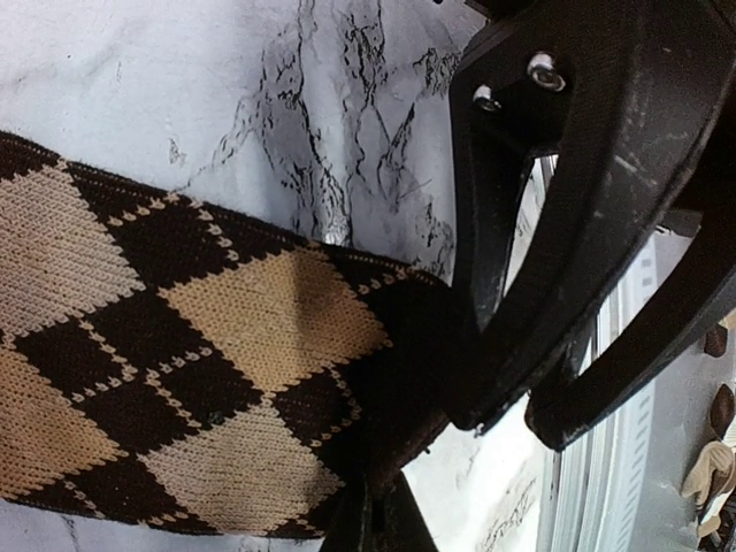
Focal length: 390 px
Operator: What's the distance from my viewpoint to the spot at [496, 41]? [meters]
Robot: 0.063
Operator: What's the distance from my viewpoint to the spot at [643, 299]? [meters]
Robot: 0.186
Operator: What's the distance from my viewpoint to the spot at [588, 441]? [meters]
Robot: 0.162
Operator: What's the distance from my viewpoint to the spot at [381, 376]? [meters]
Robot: 0.096
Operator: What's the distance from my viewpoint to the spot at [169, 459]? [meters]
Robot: 0.073
